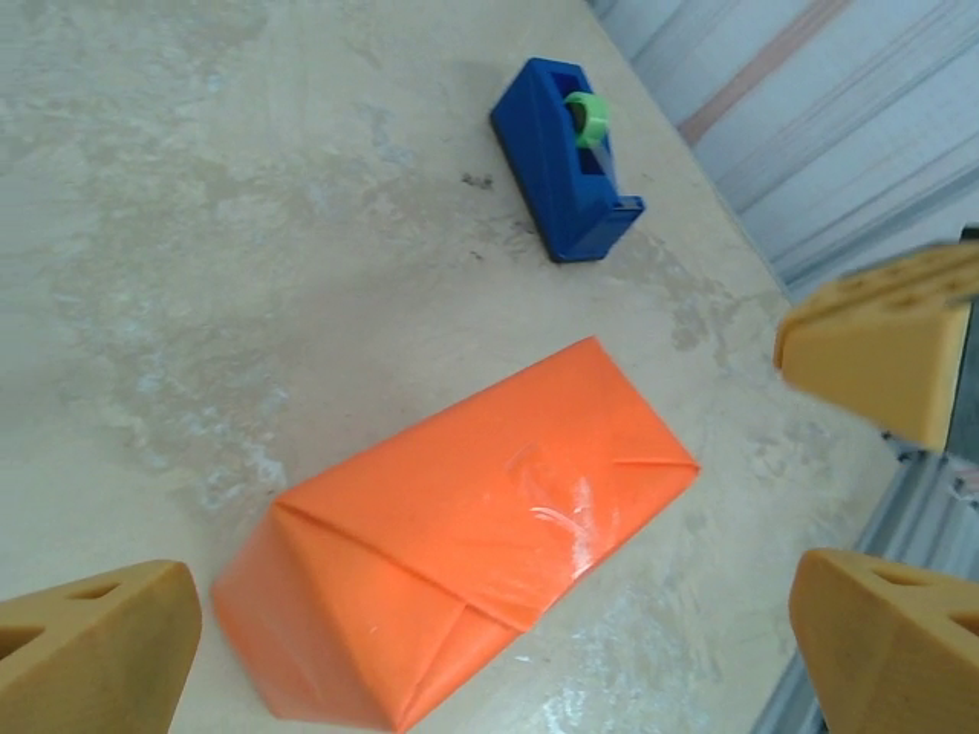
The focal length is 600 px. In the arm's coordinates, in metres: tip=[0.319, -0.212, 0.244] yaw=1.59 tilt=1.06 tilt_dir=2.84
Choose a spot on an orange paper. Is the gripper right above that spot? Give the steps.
Orange paper: at (395, 569)
Where the gripper would land: (339, 625)
Gap right in the picture ≈ 0.012 m
Gap up in the picture ≈ 0.014 m
Picture right, in the arm's axes = (cos(yaw), sin(yaw)) = (cos(1.59), sin(1.59)) = (-0.019, 1.000)
Picture up, in the arm's axes = (-sin(yaw), cos(yaw)) = (-1.000, -0.019)
Move = gap right * picture right + gap up * picture up = 0.012 * (-0.019, 1.000) + 0.014 * (-1.000, -0.019) = (-0.014, 0.012) m
New position = tip + move = (0.319, -0.212) + (-0.014, 0.012) = (0.305, -0.200) m
Length of the move = sqrt((-0.014)^2 + 0.012^2) = 0.018 m
Lined up (within 0.02 m)? 0.018 < 0.02, so yes
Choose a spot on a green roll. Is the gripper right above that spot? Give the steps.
Green roll: at (589, 110)
Where the gripper would land: (339, 625)
Gap right in the picture ≈ 0.167 m
Gap up in the picture ≈ 0.376 m
Picture right, in the arm's axes = (cos(yaw), sin(yaw)) = (cos(1.59), sin(1.59)) = (-0.019, 1.000)
Picture up, in the arm's axes = (-sin(yaw), cos(yaw)) = (-1.000, -0.019)
Move = gap right * picture right + gap up * picture up = 0.167 * (-0.019, 1.000) + 0.376 * (-1.000, -0.019) = (-0.379, 0.160) m
New position = tip + move = (0.319, -0.212) + (-0.379, 0.160) = (-0.060, -0.052) m
Length of the move = sqrt((-0.379)^2 + 0.160^2) = 0.411 m
Lined up (within 0.02 m)? 0.411 >= 0.02, so no
